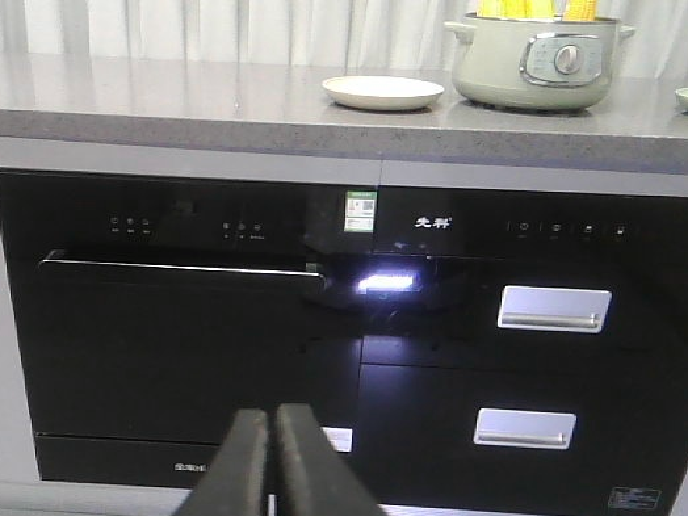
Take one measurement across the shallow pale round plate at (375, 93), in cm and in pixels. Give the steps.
Actual size ≈ 18.6 cm
Endpoints: (327, 93), (441, 93)
Apparent size = 441 - 327 = 114 px
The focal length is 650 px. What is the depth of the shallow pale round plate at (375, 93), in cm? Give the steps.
Depth = focal length × actual size / apparent size = 650 × 18.6 / 114 = 106.1 cm
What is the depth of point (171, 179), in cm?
97.8
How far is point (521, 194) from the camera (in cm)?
95.2
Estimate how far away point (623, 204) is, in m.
0.950
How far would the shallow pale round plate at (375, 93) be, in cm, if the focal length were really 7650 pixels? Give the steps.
Depth = focal length × actual size / apparent size = 7650 × 18.6 / 114 = 1248.2 cm
